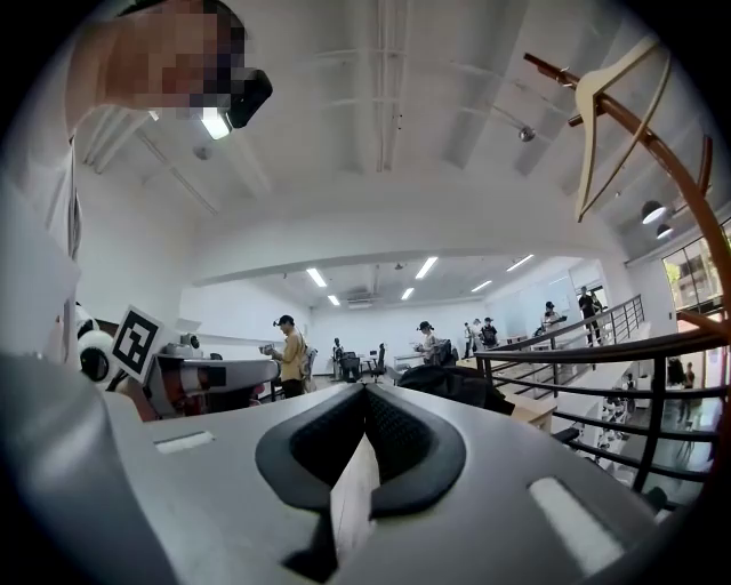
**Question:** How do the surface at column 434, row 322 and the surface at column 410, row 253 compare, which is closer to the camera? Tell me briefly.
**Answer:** The surface at column 410, row 253, by the look of it.

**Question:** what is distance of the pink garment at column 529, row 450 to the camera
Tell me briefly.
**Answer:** I can't see the pink garment here.

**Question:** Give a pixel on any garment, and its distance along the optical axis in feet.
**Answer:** column 451, row 384, 1.4 feet

